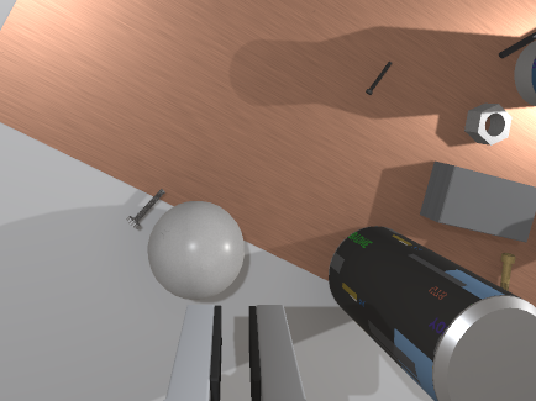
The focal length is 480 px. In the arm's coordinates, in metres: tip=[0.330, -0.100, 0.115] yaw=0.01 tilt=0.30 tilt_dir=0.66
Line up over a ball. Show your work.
Ball: pixel (195, 249)
Spot straight below the gripper: (194, 240)
Gap right in the image ≈ 0.000 m
Gap up in the image ≈ -0.005 m
Image right, in the arm's axes = (cos(yaw), sin(yaw)) = (cos(0.01), sin(0.01)) = (1.000, 0.010)
Image up, in the arm's axes = (-sin(yaw), cos(yaw)) = (-0.010, 1.000)
Move = gap right · image right + gap up · image up = 0.000 · (1.000, 0.010) + (-0.005) · (-0.010, 1.000) = (0.000, -0.005) m
Target = tip + move = (0.330, -0.100) + (0.000, -0.005) = (0.330, -0.105) m
Distance to move = √(0.000² + (-0.005)²) = 0.005 m
Already lined up (within 0.02 m)? 0.005 < 0.02, so yes
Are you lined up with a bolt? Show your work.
Bolt: pixel (145, 210)
Spot straight below the gripper: (194, 240)
Gap right in the image ≈ -0.023 m
Gap up in the image ≈ 0.005 m
Image right, in the arm's axes = (cos(yaw), sin(yaw)) = (cos(0.01), sin(0.01)) = (1.000, 0.010)
Image up, in the arm's axes = (-sin(yaw), cos(yaw)) = (-0.010, 1.000)
Move = gap right · image right + gap up · image up = -0.023 · (1.000, 0.010) + 0.005 · (-0.010, 1.000) = (-0.023, 0.005) m
Target = tip + move = (0.330, -0.100) + (-0.023, 0.005) = (0.307, -0.095) m
Distance to move = √((-0.023)² + 0.005²) = 0.024 m
Lined up (within 0.02 m)? 0.024 ≥ 0.02, so no
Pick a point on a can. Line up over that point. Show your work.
Can: pixel (443, 326)
Spot straight below the gripper: (194, 240)
Gap right in the image ≈ 0.107 m
Gap up in the image ≈ -0.029 m
Image right, in the arm's axes = (cos(yaw), sin(yaw)) = (cos(0.01), sin(0.01)) = (1.000, 0.010)
Image up, in the arm's axes = (-sin(yaw), cos(yaw)) = (-0.010, 1.000)
Move = gap right · image right + gap up · image up = 0.107 · (1.000, 0.010) + (-0.029) · (-0.010, 1.000) = (0.107, -0.028) m
Target = tip + move = (0.330, -0.100) + (0.107, -0.028) = (0.437, -0.128) m
Distance to move = √(0.107² + (-0.028)²) = 0.111 m
Already lined up (within 0.02 m)? 0.111 ≥ 0.02, so no
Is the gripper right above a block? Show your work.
Block: pixel (479, 201)
Spot straight below the gripper: (194, 240)
Gap right in the image ≈ 0.203 m
Gap up in the image ≈ 0.001 m
Image right, in the arm's axes = (cos(yaw), sin(yaw)) = (cos(0.01), sin(0.01)) = (1.000, 0.010)
Image up, in the arm's axes = (-sin(yaw), cos(yaw)) = (-0.010, 1.000)
Move = gap right · image right + gap up · image up = 0.203 · (1.000, 0.010) + 0.001 · (-0.010, 1.000) = (0.203, 0.003) m
Target = tip + move = (0.330, -0.100) + (0.203, 0.003) = (0.533, -0.097) m
Distance to move = √(0.203² + 0.003²) = 0.203 m
Lined up (within 0.02 m)? 0.203 ≥ 0.02, so no
